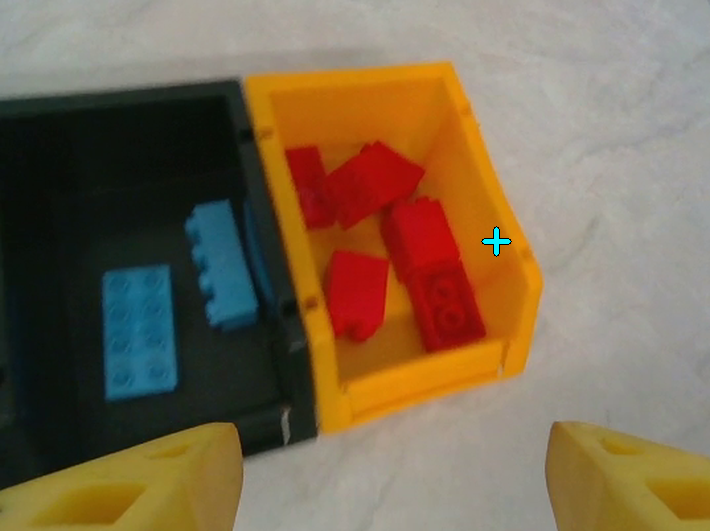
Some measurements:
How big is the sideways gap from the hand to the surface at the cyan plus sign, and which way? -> Right by 5.7 centimeters.
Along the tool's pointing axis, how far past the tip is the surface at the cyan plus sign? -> 18.6 centimeters.
